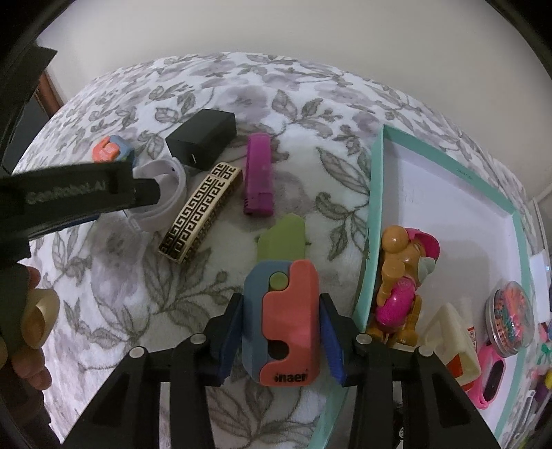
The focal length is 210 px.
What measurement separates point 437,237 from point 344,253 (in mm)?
91

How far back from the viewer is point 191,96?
0.20 meters

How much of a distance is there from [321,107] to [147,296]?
237 mm

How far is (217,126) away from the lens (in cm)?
14.4

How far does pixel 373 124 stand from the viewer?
189 mm

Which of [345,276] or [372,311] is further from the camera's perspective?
[345,276]

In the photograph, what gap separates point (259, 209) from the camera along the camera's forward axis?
138 millimetres

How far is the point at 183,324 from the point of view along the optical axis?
0.12 metres

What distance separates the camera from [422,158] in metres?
0.16

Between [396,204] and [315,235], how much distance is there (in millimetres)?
76

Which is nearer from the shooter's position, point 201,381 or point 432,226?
point 201,381

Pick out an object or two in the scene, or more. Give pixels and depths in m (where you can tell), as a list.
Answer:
- gold-and-black patterned bar (200, 214): 0.128 m
- watch strap (169, 193)
- teal-rimmed box (374, 207)
- black charger (204, 137): 0.136 m
- magenta block (259, 172): 0.149 m

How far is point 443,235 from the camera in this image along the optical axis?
0.474 feet

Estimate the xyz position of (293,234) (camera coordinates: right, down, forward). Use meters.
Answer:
(0.008, -0.005, 0.125)

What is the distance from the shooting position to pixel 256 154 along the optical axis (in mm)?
156

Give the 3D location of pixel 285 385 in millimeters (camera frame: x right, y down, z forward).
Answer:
(3, 71, 89)

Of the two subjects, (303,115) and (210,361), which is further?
(303,115)
